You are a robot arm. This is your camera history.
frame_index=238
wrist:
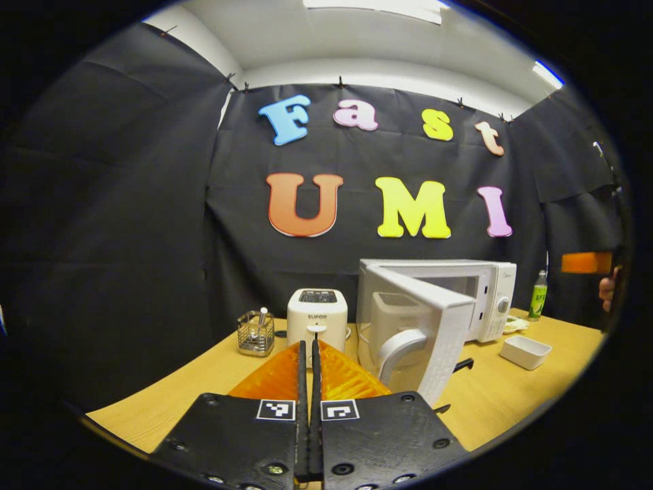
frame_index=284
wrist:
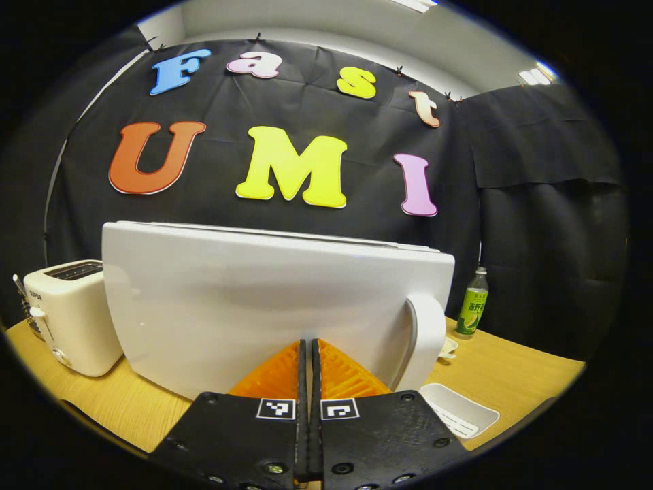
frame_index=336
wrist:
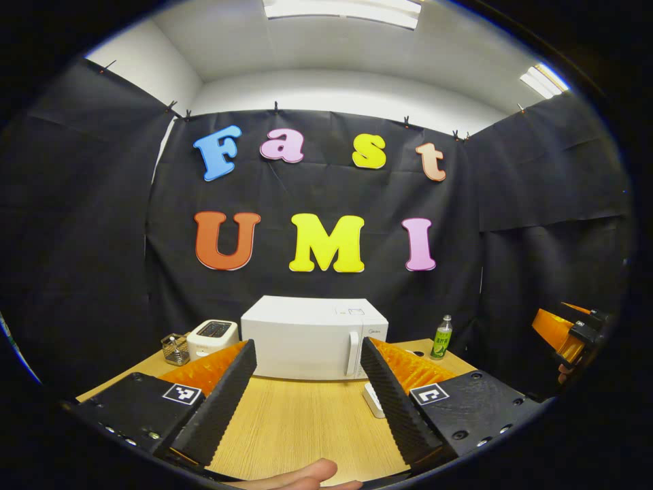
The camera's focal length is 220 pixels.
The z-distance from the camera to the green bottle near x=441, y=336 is 62.2 centimetres.
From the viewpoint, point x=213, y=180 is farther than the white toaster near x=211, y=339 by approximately 39.3 centimetres.
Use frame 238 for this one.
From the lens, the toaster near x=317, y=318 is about 36.0 centimetres away.
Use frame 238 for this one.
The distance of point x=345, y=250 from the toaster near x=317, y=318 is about 46.4 centimetres.
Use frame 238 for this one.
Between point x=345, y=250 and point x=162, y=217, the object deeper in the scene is point x=345, y=250.
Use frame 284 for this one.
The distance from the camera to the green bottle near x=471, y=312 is 40.9 centimetres.
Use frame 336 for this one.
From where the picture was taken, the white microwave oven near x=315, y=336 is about 51.1 centimetres away.
